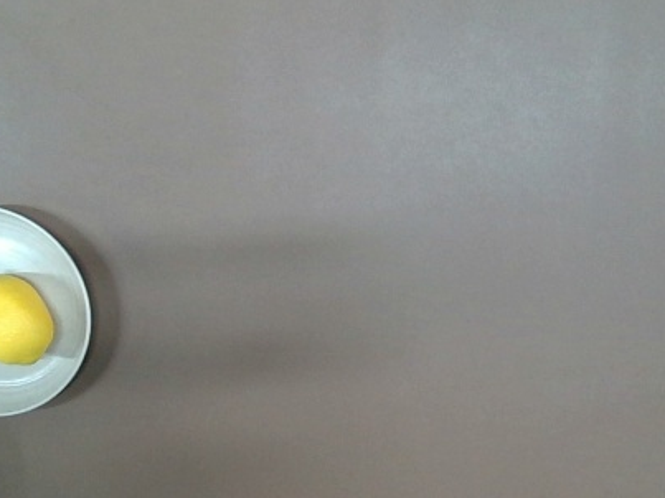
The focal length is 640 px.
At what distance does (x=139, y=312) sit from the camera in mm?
600

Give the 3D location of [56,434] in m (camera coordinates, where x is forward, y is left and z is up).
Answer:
(0.620, 0.269, -0.182)

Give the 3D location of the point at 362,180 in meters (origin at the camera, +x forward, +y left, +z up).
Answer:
(0.574, -0.027, 0.060)

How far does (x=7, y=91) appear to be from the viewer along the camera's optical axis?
0.58m

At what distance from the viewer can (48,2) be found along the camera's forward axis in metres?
0.57

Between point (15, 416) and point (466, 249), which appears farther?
point (15, 416)

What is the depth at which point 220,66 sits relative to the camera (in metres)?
0.57

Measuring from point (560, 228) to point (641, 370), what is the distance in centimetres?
15.8

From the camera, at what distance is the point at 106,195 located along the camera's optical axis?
1.927 ft

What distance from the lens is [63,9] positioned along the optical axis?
569 millimetres

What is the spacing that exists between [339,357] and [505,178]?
22.2 cm

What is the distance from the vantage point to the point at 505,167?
0.57 m

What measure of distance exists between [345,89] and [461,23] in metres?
0.11

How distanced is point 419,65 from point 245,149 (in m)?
0.17

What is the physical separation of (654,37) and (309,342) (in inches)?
15.88

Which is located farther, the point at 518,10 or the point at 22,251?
the point at 22,251

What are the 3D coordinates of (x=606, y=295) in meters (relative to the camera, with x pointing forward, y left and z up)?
(0.576, -0.252, -0.043)

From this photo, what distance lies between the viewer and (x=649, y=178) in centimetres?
56.1

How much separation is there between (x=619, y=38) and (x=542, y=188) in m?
0.14

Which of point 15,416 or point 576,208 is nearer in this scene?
point 576,208

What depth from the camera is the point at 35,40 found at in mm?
573
